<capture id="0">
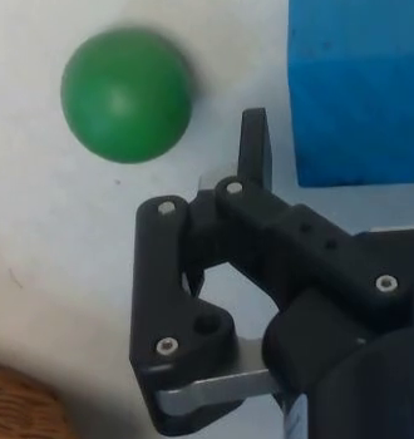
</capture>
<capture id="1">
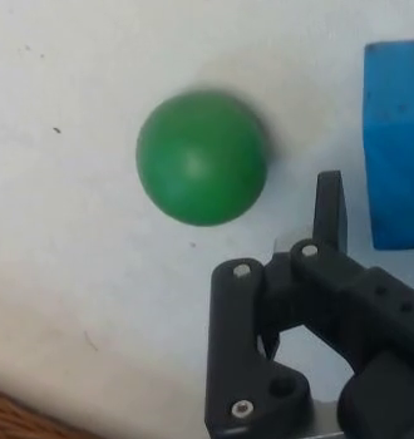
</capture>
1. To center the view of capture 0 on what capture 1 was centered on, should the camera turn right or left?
left
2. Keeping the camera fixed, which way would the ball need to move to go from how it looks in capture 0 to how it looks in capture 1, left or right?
right
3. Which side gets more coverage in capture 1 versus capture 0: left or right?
left
